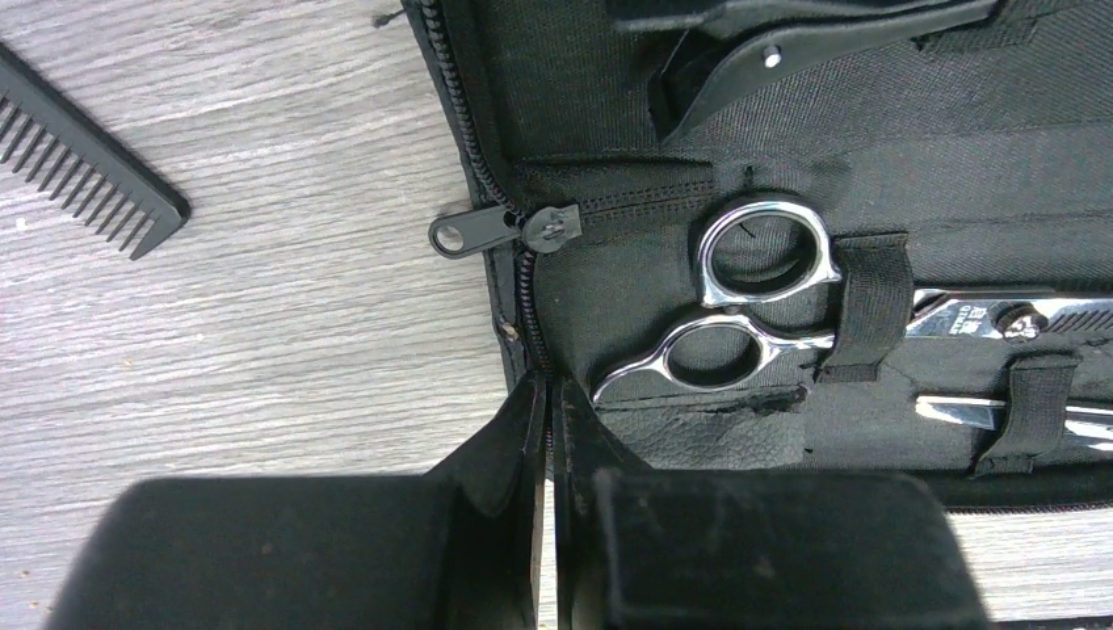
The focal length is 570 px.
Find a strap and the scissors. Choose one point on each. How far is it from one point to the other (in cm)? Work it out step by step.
Strap: pixel (870, 256), depth ≈ 12.6 cm
Scissors: pixel (1007, 314), depth ≈ 13.0 cm
Offset across the image ≈ 3.7 cm
Depth offset = 13.0 - 12.6 = 0.4 cm
Distance = √(offset across the image² + depth offset²) = √(3.7² + 0.4²) = 3.7 cm
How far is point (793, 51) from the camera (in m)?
0.100
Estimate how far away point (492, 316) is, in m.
0.143
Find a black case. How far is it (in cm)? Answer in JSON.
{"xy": [925, 118], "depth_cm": 10.9}
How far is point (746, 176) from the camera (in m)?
0.119
